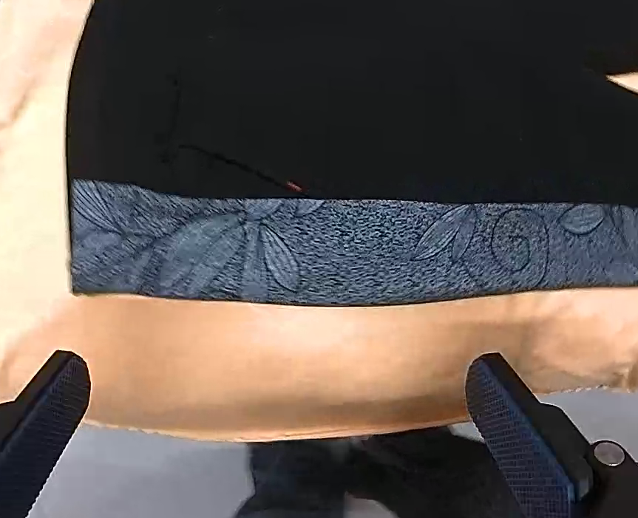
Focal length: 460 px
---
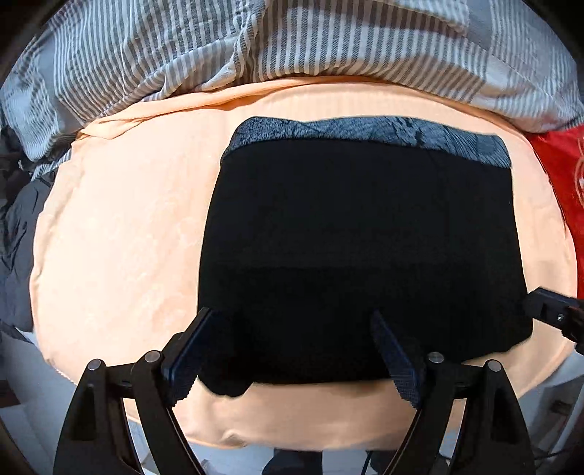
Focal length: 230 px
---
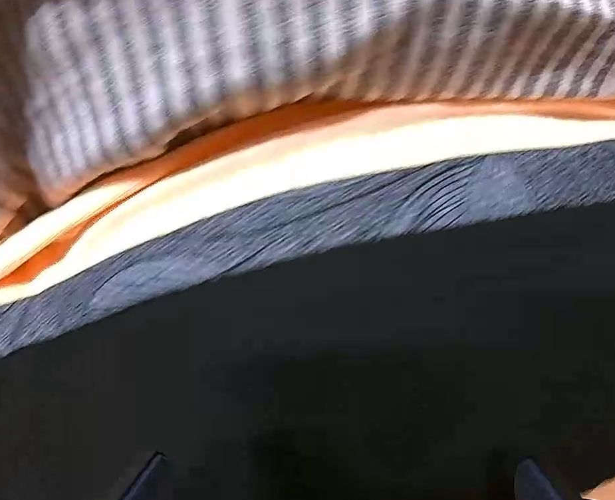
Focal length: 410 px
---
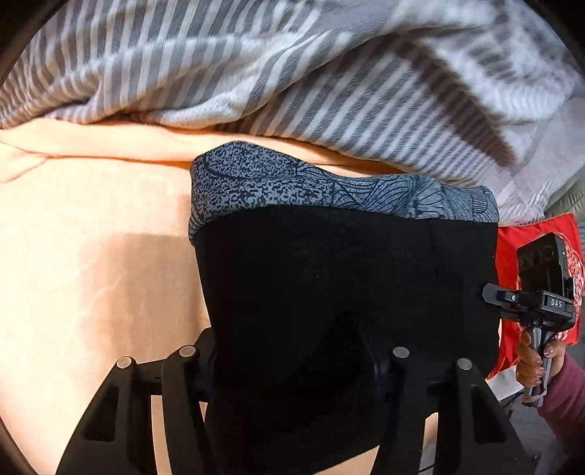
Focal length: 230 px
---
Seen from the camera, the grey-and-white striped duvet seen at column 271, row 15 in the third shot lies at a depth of 13 cm.
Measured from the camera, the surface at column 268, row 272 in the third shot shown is 18 cm away.
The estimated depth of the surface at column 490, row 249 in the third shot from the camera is 16 cm.
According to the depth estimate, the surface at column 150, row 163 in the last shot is 13 cm from the camera.
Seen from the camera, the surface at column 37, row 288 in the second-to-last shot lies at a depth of 22 cm.
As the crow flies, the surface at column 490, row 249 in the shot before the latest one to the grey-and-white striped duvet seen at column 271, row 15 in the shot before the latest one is 13 cm.
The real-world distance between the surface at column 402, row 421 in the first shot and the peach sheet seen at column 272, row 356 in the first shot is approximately 12 cm.
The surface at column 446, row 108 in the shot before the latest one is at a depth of 18 cm.
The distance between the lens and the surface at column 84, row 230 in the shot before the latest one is 21 cm.
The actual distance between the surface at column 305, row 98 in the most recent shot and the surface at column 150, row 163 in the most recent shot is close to 12 cm.
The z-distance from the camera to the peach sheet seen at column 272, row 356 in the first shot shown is 28 cm.
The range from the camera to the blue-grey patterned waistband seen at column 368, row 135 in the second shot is 13 cm.
